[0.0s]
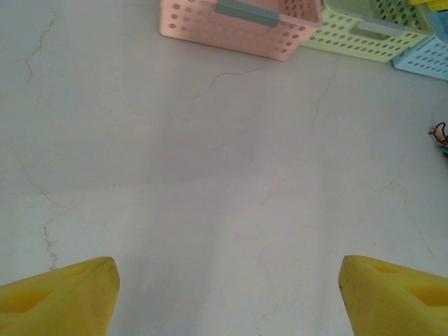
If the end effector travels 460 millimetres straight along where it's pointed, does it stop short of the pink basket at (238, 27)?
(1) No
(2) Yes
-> 1
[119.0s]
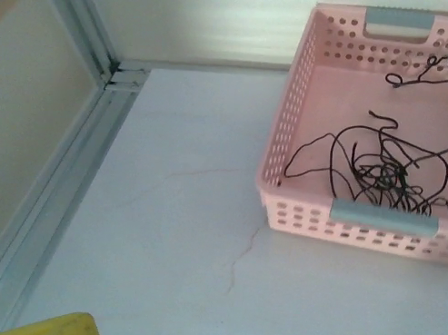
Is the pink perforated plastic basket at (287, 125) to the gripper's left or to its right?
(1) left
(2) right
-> 2
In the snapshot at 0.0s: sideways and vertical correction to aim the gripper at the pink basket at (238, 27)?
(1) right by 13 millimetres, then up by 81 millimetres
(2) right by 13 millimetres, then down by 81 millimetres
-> 1
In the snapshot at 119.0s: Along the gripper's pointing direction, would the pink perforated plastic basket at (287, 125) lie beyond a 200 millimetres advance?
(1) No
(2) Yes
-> 2
